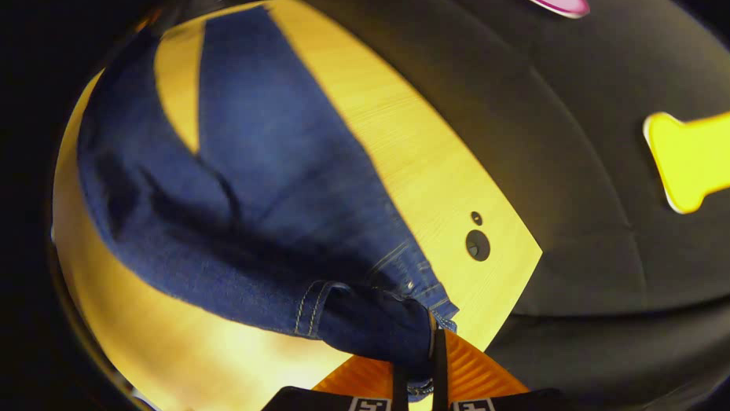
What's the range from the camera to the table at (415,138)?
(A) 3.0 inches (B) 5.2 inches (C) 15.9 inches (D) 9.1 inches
C
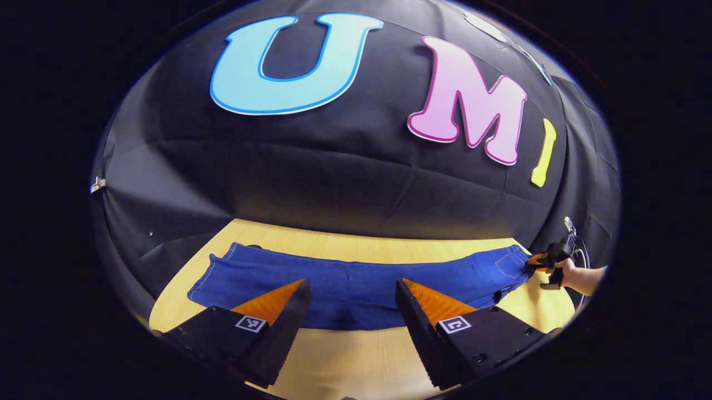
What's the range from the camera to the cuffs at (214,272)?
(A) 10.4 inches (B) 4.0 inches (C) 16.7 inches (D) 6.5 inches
A
